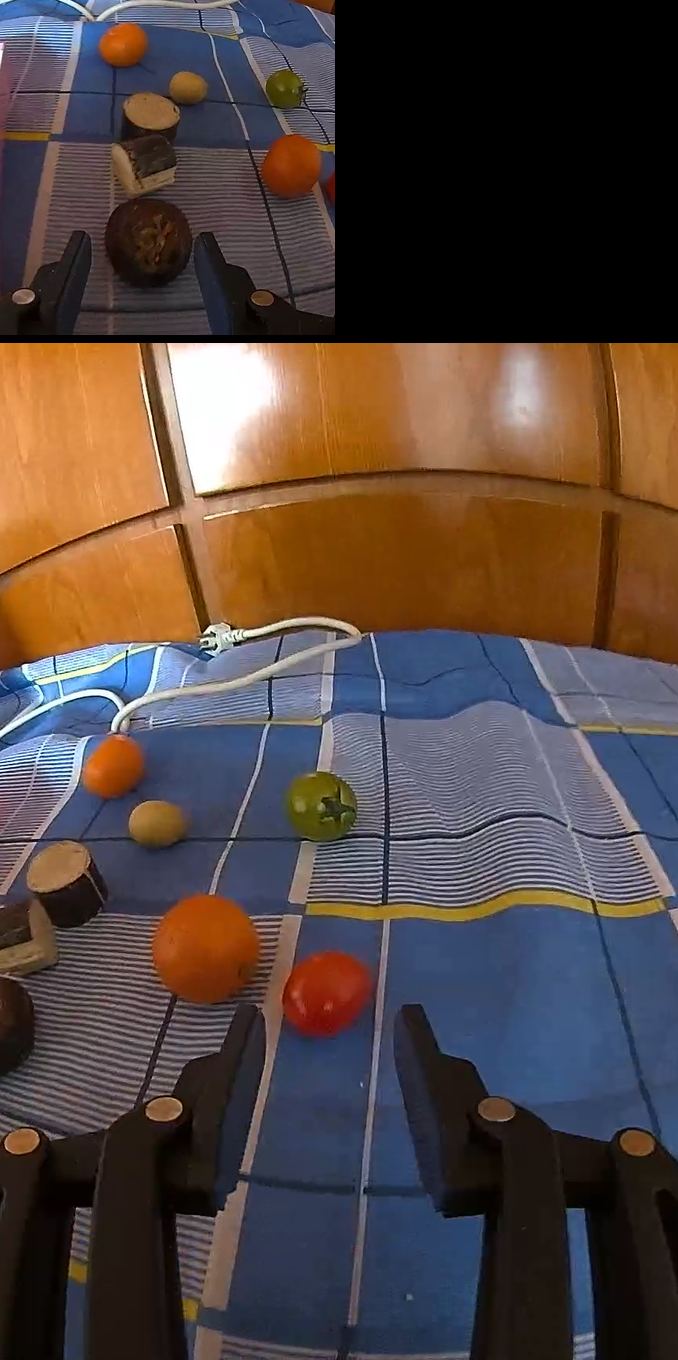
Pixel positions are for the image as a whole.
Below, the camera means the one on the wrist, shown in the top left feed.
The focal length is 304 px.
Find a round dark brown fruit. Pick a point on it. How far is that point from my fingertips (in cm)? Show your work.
Where the fingertips would meet: pixel (140, 237), depth ≈ 13.1 cm
Round dark brown fruit: pixel (148, 240), depth ≈ 12.9 cm
Ahead = object depth - fingertip depth = 12.9 - 13.1 = -0.2 cm
Right of the fingertips ≈ 0.4 cm
Down from the fingertips ≈ 0.1 cm
Straight-line distance = sqrt(ahead^2 + right^2 + down^2) = sqrt((-0.2)^2 + 0.4^2 + 0.1^2) = 0.5 cm
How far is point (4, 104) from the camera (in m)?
0.193
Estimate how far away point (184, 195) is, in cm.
17.4
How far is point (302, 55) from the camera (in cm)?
29.4
